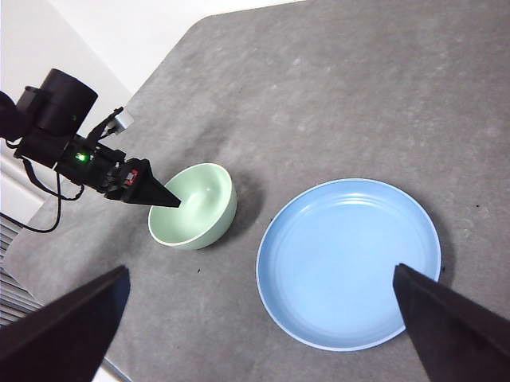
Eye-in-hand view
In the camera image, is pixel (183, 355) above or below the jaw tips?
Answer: Below.
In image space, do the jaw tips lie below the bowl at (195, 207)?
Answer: Yes.
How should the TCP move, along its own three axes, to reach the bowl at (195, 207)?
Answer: 3.9 inches to the left; 5.9 inches down; 15.6 inches forward.
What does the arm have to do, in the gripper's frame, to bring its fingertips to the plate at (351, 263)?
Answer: 3.9 inches to the right; 5.9 inches down; 9.5 inches forward.
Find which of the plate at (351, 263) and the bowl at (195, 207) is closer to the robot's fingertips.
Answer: The plate.
